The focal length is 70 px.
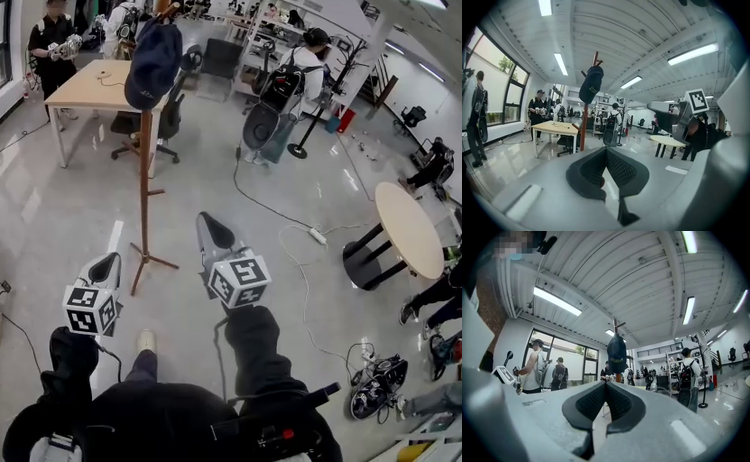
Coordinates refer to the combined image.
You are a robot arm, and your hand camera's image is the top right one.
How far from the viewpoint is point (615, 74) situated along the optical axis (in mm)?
2490

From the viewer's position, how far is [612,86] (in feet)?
10.851

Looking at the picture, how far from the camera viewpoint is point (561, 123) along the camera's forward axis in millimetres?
1701

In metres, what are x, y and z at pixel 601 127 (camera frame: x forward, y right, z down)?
(3.079, -0.151, 0.588)

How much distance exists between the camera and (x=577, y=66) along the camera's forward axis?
216.9 centimetres

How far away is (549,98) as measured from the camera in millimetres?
3376

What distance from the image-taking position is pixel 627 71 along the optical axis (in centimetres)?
206.6

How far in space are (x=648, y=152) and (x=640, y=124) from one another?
357.9 cm

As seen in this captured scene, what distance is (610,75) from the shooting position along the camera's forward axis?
2614mm

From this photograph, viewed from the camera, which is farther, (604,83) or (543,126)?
(604,83)

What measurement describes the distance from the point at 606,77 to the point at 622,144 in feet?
9.899

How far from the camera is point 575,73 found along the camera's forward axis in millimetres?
2552

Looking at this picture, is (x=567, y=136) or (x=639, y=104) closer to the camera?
(x=567, y=136)

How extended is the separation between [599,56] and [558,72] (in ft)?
7.241

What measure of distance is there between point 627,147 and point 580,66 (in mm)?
3610

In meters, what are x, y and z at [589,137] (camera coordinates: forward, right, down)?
(3.015, -0.717, 1.033)

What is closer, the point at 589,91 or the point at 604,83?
the point at 589,91
